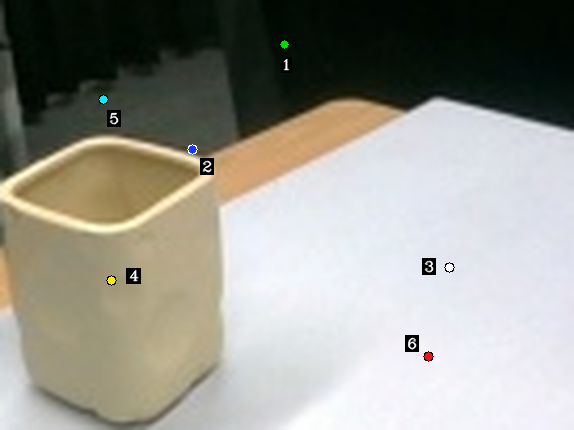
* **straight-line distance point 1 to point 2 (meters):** 0.670
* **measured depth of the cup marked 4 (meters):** 0.377
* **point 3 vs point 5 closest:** point 3
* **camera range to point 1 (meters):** 1.697
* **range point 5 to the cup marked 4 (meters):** 2.336
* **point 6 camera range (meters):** 0.473
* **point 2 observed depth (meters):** 2.306
